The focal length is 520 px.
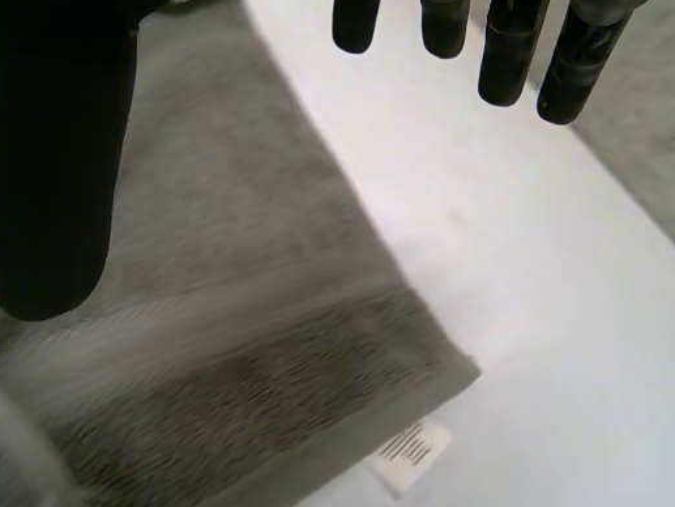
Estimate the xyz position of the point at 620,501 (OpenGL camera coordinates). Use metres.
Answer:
(0.174, -0.152, -0.313)

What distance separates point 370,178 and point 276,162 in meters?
0.075

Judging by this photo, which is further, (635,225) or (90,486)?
(635,225)

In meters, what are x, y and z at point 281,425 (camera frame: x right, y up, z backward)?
(-0.025, -0.077, -0.230)

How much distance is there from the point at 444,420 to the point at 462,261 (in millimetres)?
126

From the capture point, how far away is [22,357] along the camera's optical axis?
0.638 feet

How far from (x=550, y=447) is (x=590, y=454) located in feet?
0.117

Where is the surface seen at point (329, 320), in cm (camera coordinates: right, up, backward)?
(-0.4, -3.6, -27.7)

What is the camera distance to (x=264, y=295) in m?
0.265

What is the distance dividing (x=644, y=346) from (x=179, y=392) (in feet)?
1.267

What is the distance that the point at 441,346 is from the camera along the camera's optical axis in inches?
12.26

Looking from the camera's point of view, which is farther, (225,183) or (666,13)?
(666,13)

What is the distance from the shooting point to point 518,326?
360mm

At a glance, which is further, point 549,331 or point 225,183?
point 549,331

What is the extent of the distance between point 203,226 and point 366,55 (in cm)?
29.2

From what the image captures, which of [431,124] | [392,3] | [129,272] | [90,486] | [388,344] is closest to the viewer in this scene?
[90,486]

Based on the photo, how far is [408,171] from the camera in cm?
40.1

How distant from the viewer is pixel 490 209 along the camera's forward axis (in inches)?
16.90

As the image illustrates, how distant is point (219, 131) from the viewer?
319 mm

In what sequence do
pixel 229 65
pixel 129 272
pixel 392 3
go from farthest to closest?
pixel 392 3, pixel 229 65, pixel 129 272

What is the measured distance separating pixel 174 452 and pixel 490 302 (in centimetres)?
23.6

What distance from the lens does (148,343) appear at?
0.221 metres

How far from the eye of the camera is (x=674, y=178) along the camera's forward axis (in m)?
0.585
